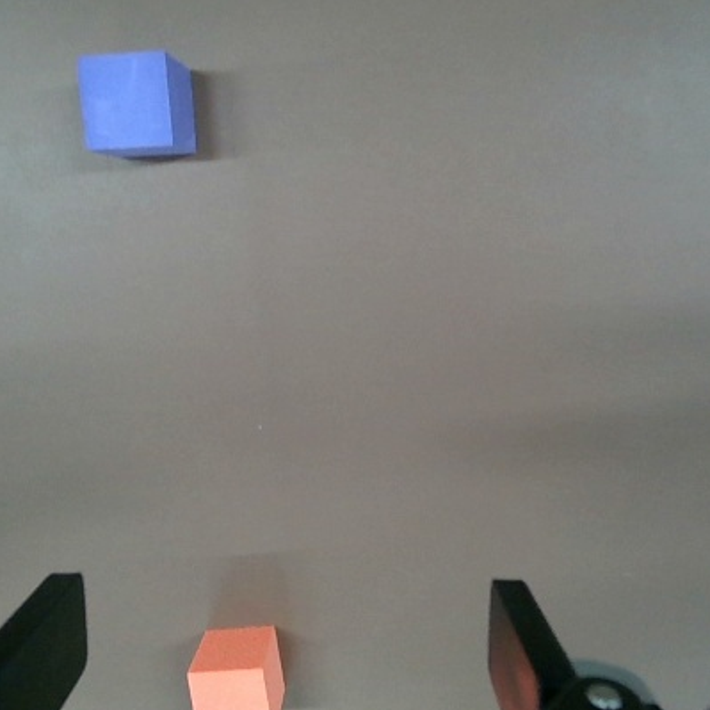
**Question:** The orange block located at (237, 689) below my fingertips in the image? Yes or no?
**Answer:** Yes

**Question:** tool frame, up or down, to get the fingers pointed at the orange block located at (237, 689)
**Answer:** down

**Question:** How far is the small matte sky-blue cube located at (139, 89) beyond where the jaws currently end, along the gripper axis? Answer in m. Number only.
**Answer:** 0.310

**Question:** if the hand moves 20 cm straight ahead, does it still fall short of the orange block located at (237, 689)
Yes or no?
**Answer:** Yes

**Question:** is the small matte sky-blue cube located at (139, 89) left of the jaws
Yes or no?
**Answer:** Yes

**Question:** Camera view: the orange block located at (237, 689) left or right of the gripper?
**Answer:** left

